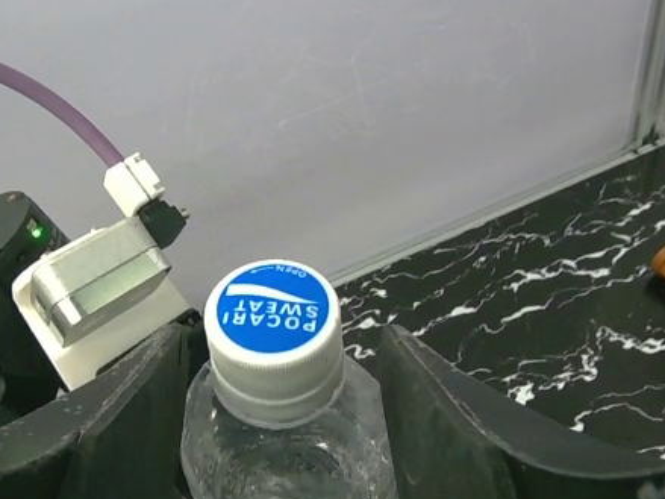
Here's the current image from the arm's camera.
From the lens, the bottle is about 14.2 centimetres away.
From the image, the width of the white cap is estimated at 2.7 centimetres.
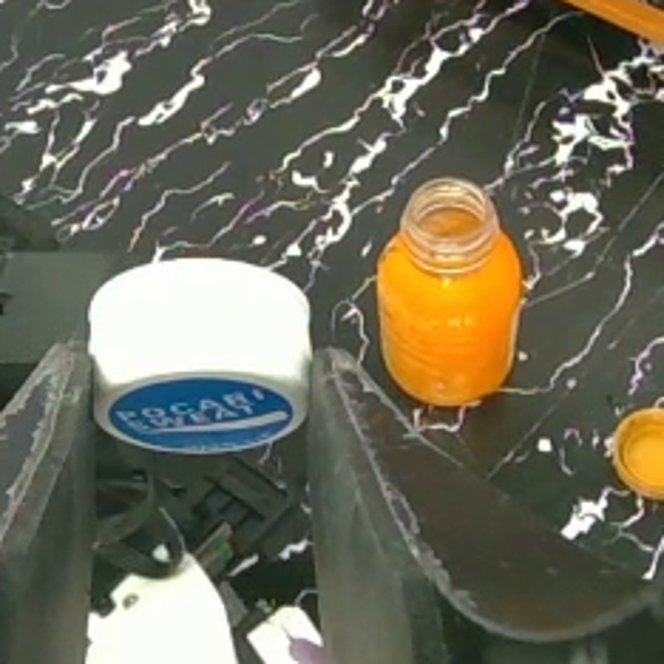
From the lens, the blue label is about 14.3 centimetres away.
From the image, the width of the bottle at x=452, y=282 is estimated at 6.1 centimetres.
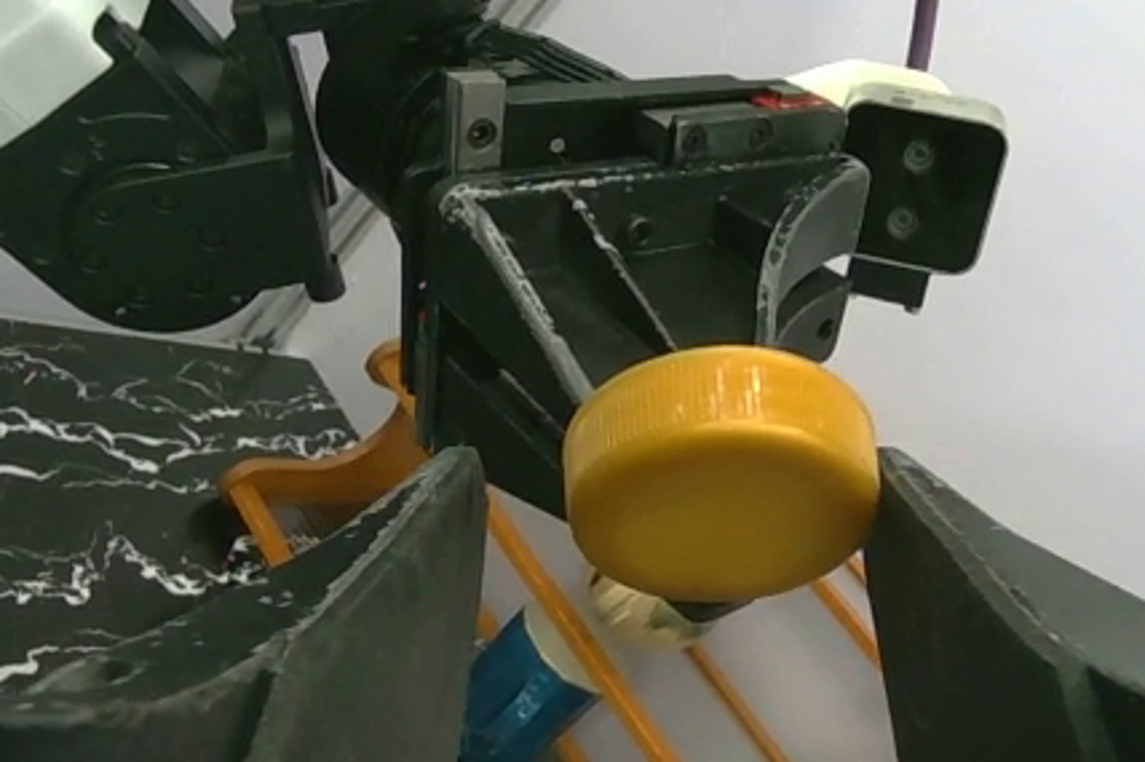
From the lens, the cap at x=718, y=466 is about 11.9 centimetres away.
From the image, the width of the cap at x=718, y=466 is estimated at 3.7 centimetres.
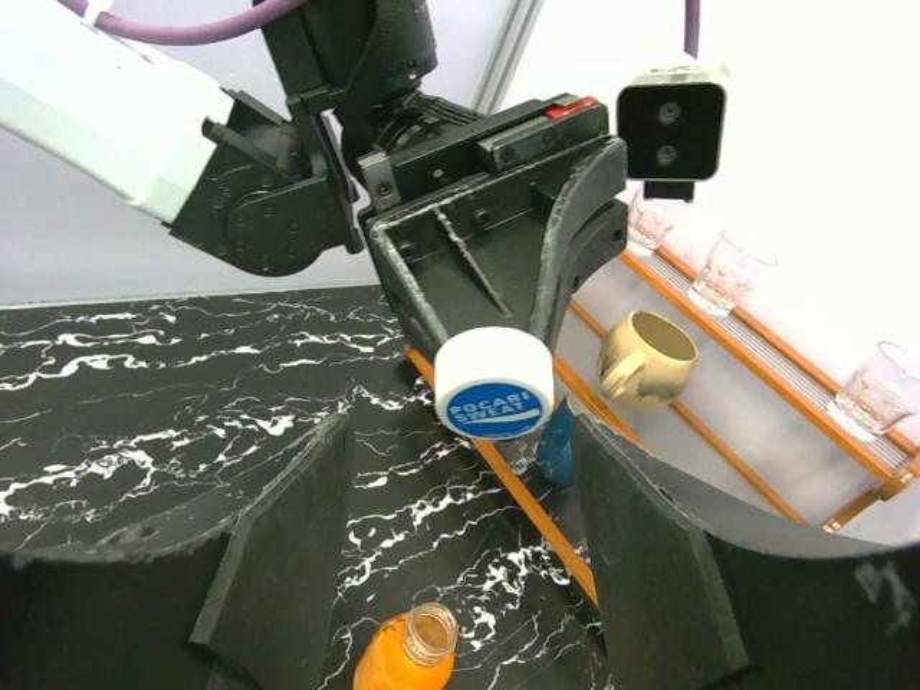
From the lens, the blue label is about 14.2 centimetres away.
